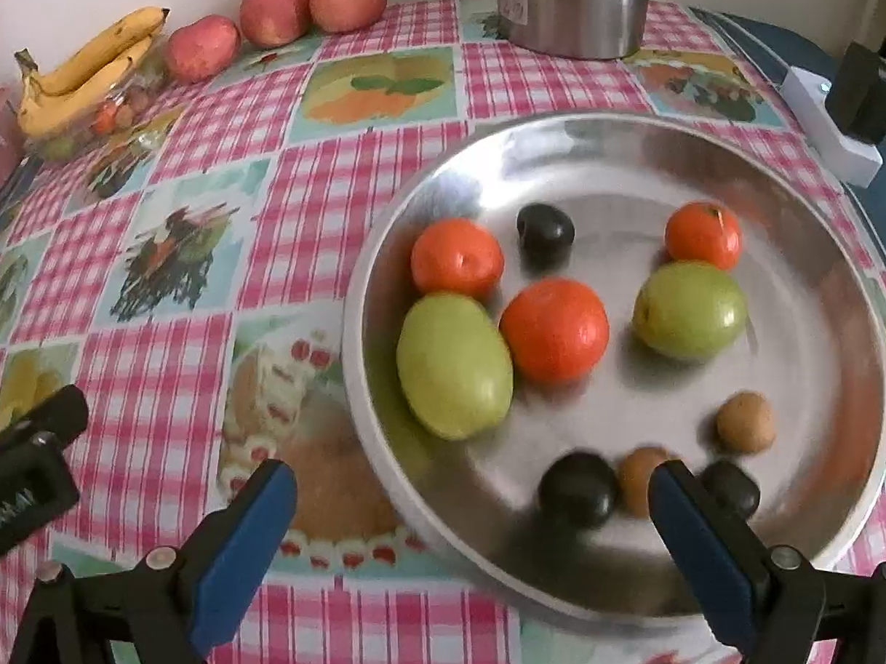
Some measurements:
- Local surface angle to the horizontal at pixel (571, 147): 56 deg
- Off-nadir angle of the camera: 28 deg
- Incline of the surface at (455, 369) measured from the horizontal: 15 deg
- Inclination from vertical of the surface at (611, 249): 89 deg
